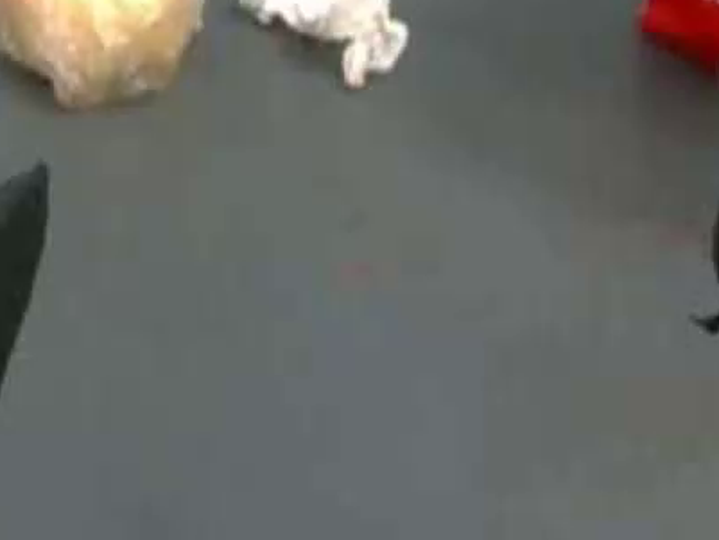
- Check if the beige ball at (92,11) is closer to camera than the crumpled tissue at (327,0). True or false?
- true
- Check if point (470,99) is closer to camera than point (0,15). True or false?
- false
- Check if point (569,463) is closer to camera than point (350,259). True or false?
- true
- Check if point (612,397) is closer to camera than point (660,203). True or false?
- true
